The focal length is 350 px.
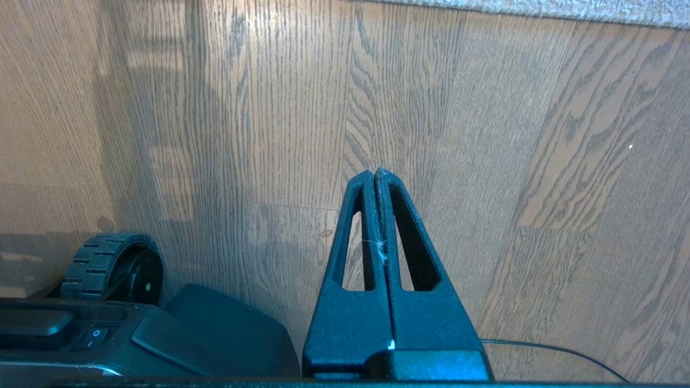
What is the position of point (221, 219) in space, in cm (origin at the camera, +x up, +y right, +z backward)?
(-3.3, -18.5, -51.4)

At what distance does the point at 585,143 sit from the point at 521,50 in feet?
0.499

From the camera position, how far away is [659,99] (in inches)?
16.67

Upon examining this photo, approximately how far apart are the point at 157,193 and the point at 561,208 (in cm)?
57.6

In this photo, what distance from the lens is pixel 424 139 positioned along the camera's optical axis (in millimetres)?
450

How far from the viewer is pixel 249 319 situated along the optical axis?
0.517 metres

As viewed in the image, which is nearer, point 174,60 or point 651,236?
point 174,60

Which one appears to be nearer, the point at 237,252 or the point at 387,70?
the point at 387,70

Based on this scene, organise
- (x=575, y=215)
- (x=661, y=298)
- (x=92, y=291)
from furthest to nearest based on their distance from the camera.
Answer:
(x=661, y=298), (x=575, y=215), (x=92, y=291)

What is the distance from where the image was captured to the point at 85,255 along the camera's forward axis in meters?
0.432

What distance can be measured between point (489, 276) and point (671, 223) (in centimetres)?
26.5

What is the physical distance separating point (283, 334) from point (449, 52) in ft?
1.511

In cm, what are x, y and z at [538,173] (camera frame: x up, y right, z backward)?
(3.2, 25.7, -46.3)

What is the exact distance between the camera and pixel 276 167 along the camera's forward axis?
47.6cm

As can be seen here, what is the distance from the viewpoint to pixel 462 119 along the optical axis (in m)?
0.437

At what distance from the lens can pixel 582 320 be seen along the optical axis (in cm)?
56.9

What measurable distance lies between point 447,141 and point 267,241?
0.296 meters

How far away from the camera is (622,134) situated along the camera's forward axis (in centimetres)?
44.2

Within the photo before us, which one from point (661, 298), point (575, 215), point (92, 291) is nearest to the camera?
point (92, 291)

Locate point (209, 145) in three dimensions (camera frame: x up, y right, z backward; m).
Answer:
(0.070, -0.185, -0.467)

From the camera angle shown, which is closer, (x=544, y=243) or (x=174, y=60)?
(x=174, y=60)

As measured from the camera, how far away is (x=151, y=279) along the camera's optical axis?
19.74 inches

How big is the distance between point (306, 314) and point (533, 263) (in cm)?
36.7
